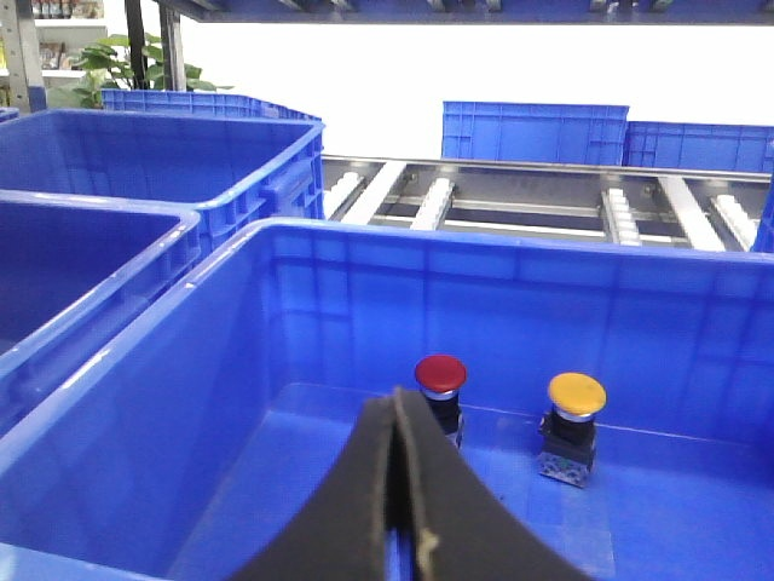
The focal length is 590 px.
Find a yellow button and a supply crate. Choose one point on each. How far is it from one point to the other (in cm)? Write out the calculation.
Yellow button: at (578, 393), depth ≈ 40.1 cm
Supply crate: at (195, 435), depth ≈ 39.0 cm
Offset in the image plane ≈ 25.6 cm
Depth offset = 40.1 - 39.0 = 1.1 cm
Total distance = sqrt(offset in the image plane^2 + depth offset^2) = sqrt(25.6^2 + 1.1^2) = 25.6 cm
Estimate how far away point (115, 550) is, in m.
0.318
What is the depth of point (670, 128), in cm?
136.4
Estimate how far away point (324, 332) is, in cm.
49.8
